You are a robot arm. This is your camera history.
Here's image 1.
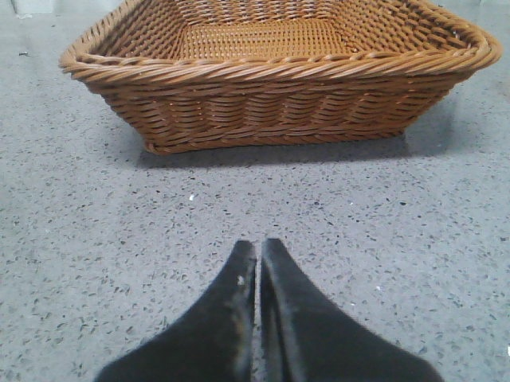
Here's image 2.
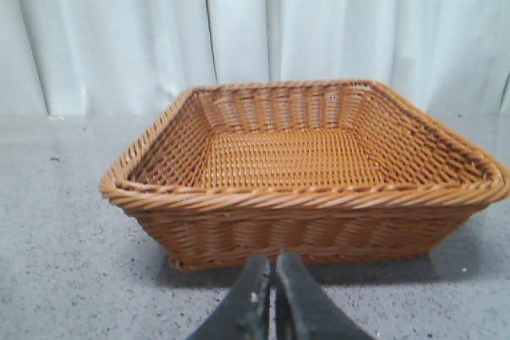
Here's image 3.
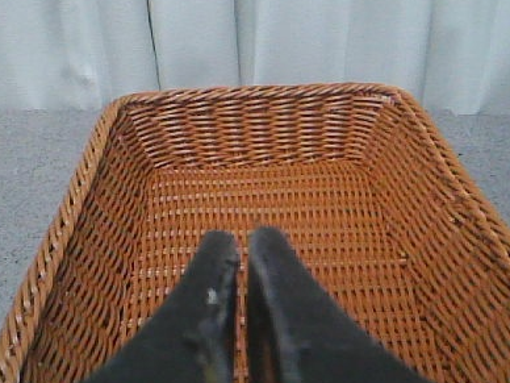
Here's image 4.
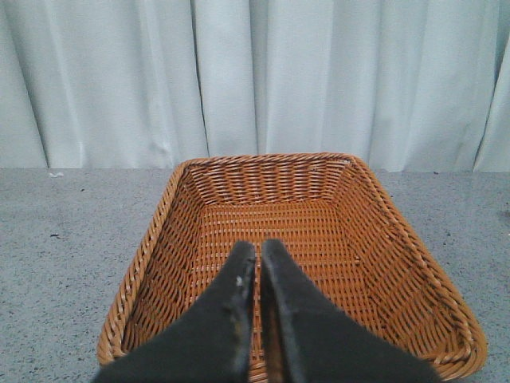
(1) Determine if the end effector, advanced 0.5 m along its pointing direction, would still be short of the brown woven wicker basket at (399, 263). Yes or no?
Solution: No.
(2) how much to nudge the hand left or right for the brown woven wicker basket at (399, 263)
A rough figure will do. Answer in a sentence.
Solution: It's 0.13 m to the right.
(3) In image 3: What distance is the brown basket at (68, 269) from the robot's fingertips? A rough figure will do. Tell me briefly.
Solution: About 0.24 m straight-line.
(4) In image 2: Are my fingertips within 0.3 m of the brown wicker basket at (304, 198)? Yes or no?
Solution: Yes.
